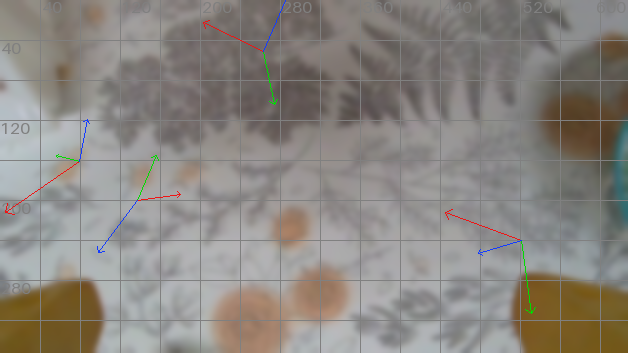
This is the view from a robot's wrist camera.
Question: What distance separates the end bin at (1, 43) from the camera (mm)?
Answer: 197 mm

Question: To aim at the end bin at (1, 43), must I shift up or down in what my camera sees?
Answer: up

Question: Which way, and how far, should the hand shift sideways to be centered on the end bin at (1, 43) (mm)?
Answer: 144 mm to the left

